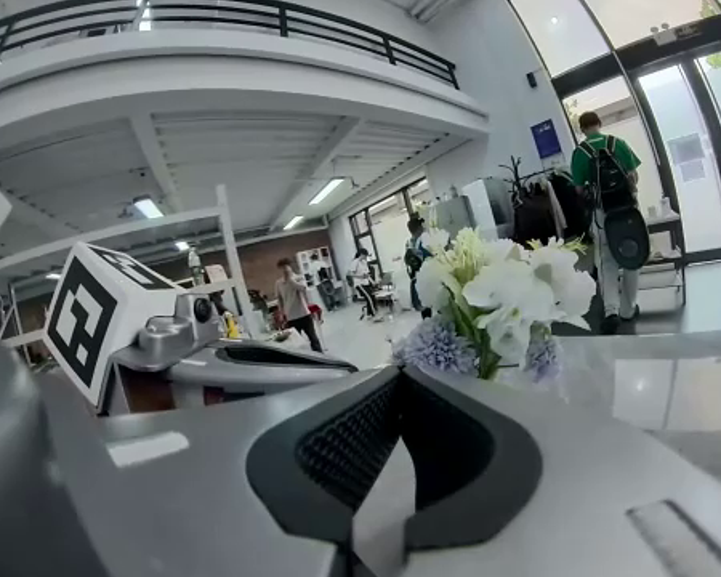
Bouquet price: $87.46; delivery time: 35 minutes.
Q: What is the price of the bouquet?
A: The bouquet costs $87.46.
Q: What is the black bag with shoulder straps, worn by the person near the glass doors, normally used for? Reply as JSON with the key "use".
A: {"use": "carrying belongings on the back"}
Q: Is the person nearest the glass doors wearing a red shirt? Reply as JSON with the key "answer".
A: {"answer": "no"}
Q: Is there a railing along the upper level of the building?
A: Yes, a dark railing.
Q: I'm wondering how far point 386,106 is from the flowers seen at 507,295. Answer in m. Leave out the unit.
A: 2.32
